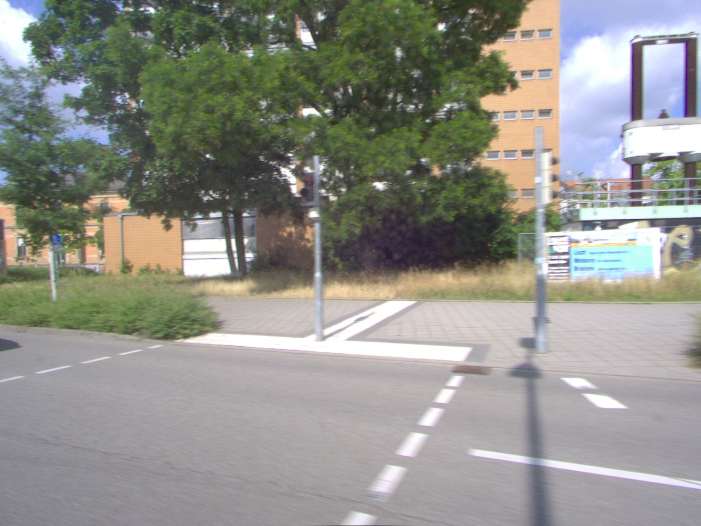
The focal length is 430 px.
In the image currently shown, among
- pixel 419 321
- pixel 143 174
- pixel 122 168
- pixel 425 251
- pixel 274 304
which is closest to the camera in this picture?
pixel 419 321

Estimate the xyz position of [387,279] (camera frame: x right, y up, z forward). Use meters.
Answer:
(1.62, -0.71, 18.68)

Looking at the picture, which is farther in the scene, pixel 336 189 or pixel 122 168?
pixel 122 168

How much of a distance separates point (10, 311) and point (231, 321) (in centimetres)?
629

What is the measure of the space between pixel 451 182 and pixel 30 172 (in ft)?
42.2

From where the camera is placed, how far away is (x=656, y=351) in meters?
6.74

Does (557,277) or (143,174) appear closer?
(557,277)

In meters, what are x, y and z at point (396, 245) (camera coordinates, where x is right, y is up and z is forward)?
(2.74, 0.98, 25.54)

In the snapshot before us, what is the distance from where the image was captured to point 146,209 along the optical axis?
1910 cm

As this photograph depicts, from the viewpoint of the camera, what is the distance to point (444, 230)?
22.6 meters

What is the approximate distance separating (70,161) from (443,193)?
463 inches

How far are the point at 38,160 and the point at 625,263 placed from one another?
56.8 ft

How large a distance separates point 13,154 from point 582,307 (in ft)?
48.3

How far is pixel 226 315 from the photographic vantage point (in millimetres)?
12048

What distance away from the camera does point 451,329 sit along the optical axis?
9049mm

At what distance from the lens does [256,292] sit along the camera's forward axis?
16911 millimetres

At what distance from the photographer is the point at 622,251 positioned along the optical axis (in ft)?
45.2

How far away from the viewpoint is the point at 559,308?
11.0m

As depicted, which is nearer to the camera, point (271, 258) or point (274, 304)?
point (274, 304)

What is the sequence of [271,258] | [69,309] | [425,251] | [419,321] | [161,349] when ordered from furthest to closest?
[271,258]
[425,251]
[69,309]
[419,321]
[161,349]

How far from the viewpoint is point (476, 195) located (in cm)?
1677

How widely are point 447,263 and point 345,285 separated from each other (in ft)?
31.9

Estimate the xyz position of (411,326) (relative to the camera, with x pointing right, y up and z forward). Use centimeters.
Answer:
(135, -135, 953)
